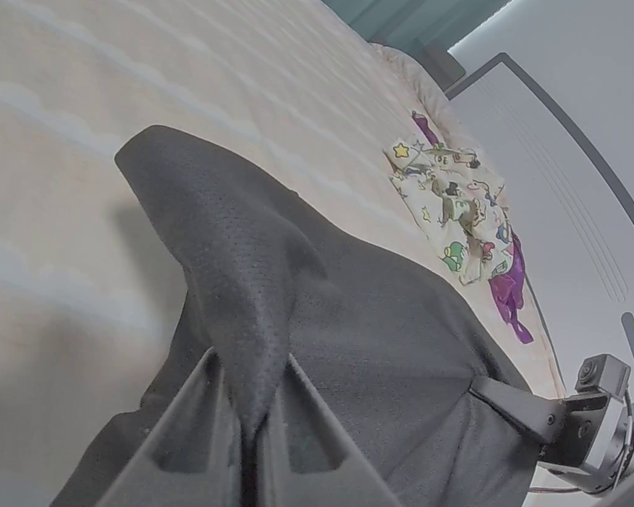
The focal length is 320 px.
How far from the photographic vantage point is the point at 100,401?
0.094m

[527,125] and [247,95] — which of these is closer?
[247,95]

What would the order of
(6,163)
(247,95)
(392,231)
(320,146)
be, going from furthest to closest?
(392,231)
(320,146)
(247,95)
(6,163)

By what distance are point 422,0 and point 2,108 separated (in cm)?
182.0

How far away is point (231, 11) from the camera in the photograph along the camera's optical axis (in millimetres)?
312

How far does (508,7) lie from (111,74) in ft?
6.473

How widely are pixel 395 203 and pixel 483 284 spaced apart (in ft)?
1.093

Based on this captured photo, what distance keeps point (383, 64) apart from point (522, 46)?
32.92 inches

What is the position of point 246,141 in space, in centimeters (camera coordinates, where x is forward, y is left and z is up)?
(22.2, 5.1, 8.3)

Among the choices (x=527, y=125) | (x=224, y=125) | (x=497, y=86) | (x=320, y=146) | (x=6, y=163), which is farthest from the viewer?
(x=497, y=86)

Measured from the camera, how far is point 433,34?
4.850 feet

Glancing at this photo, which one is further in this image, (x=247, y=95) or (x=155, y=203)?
(x=247, y=95)

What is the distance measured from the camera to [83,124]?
0.121 metres

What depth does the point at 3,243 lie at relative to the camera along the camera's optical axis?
8.1 centimetres

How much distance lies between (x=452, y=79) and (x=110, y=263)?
1698 millimetres

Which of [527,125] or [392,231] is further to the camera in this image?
[527,125]

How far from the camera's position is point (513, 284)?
618 millimetres

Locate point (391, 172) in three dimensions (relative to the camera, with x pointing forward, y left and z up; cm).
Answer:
(45.0, -10.9, 11.2)

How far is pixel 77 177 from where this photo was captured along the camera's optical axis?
11.2cm

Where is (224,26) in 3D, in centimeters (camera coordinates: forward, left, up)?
(27.9, 9.2, 24.5)

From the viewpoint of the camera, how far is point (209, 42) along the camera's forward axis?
0.792ft

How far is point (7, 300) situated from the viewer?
0.078 metres

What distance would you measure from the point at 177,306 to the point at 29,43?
168mm
